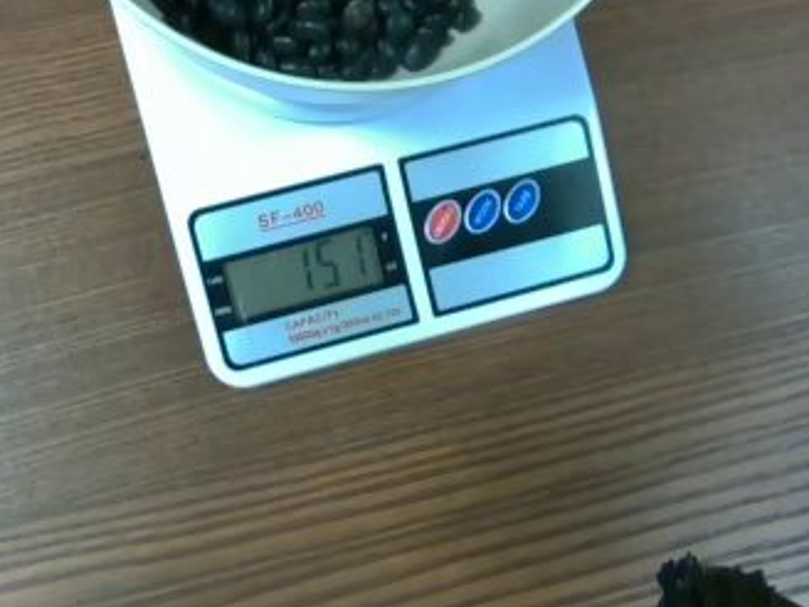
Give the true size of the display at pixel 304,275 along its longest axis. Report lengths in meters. Roughly 0.051 meters at its longest.
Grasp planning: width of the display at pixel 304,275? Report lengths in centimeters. Around 2.0 centimeters across.
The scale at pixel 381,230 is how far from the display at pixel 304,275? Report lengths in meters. roughly 0.030 meters
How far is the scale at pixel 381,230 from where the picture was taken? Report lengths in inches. 10.7 inches or so.
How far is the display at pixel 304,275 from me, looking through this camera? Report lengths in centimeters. The depth is 27.1 centimeters.
